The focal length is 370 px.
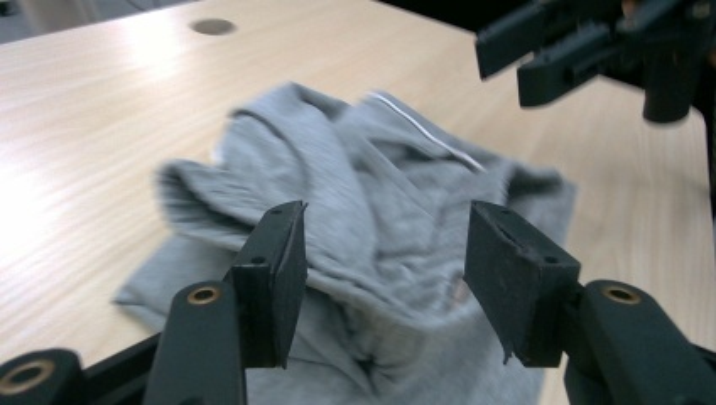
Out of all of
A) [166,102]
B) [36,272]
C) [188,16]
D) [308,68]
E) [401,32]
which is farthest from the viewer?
[401,32]

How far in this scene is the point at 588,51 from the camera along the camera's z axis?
16.6 centimetres

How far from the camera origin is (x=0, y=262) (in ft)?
0.625

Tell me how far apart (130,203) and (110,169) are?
39 millimetres

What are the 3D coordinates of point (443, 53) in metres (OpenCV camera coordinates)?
(0.112, -0.198, 0.482)

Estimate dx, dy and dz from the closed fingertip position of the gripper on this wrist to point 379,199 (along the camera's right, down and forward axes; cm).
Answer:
(0.4, -0.9, 12.5)

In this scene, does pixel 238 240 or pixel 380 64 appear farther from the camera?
pixel 380 64

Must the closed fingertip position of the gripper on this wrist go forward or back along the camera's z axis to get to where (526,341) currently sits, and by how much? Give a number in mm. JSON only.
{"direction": "back", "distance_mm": 39}

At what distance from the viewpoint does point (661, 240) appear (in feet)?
0.905

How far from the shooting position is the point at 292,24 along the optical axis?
1.570 feet

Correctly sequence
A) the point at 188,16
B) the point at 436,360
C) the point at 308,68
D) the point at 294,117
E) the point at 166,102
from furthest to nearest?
the point at 188,16 > the point at 308,68 > the point at 166,102 > the point at 294,117 > the point at 436,360

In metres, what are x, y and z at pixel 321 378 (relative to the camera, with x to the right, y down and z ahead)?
(-0.017, 0.080, 0.166)

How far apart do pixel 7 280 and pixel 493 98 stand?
42.6cm

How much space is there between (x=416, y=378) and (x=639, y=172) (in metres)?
0.313

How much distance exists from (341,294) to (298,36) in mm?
398

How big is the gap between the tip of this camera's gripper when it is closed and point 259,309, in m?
0.052

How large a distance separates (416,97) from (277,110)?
7.15 inches

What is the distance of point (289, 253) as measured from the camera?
8.1 centimetres

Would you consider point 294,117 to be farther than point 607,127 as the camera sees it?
No

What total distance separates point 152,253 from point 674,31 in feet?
0.913

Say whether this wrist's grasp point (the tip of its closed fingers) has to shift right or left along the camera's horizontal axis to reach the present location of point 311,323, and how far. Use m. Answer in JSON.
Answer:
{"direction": "left", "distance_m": 0.031}

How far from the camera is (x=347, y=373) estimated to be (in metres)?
0.164

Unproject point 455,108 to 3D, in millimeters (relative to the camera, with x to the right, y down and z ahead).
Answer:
(100, -97, 377)

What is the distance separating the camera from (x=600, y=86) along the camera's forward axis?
0.473 meters

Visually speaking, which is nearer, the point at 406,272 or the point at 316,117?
the point at 406,272

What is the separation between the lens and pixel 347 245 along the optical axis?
0.187m

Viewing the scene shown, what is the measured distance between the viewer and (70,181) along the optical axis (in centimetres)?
23.5
